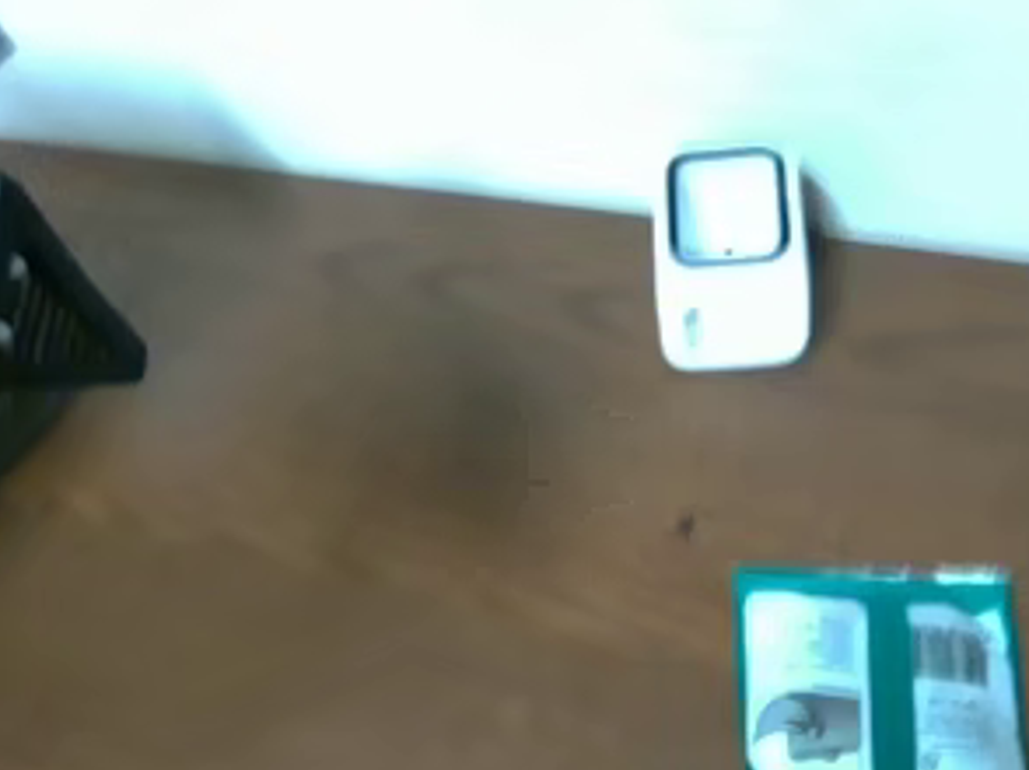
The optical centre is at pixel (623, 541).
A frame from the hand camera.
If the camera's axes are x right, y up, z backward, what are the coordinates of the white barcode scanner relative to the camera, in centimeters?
(6.4, 20.3, -67.7)
